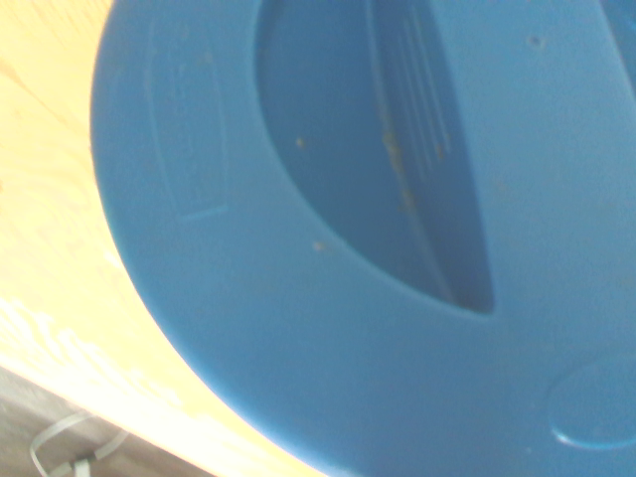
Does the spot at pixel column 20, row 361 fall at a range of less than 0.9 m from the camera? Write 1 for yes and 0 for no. 1
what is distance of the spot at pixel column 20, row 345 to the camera Approx. 16.3 in.
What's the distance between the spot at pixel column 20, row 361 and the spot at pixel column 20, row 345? Approx. 0.6 in.
